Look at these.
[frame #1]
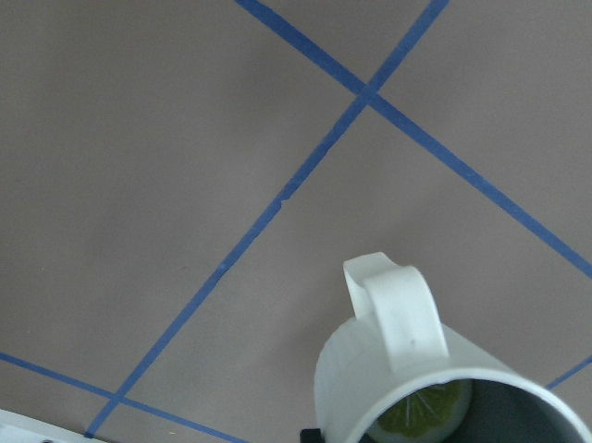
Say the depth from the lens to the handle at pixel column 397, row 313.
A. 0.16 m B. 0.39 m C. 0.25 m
A. 0.16 m

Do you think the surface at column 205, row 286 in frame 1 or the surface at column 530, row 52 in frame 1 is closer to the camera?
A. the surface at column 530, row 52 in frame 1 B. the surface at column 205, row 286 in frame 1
A. the surface at column 530, row 52 in frame 1

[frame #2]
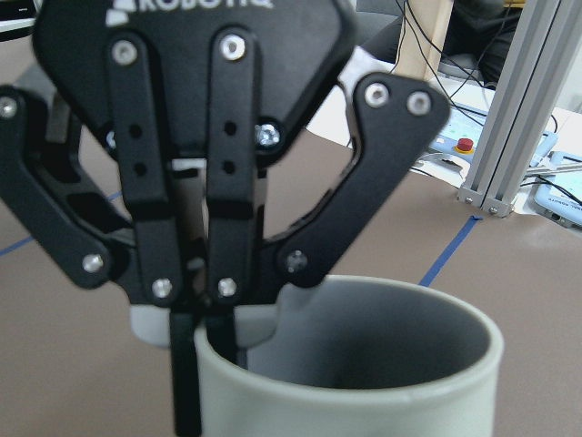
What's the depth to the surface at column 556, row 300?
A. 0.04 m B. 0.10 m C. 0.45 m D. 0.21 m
C. 0.45 m

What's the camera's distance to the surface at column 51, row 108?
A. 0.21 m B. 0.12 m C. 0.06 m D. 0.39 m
B. 0.12 m

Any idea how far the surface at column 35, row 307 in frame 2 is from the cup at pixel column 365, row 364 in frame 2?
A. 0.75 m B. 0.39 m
B. 0.39 m

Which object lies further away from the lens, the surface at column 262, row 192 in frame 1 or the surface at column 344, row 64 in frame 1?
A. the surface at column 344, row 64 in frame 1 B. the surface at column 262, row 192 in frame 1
B. the surface at column 262, row 192 in frame 1

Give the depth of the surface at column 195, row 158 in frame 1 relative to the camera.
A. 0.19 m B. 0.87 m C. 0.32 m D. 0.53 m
C. 0.32 m

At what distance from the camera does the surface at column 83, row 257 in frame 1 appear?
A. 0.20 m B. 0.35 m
B. 0.35 m

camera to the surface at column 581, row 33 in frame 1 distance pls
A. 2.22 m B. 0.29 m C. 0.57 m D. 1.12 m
B. 0.29 m

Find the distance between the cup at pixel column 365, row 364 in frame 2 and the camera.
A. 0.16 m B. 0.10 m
A. 0.16 m

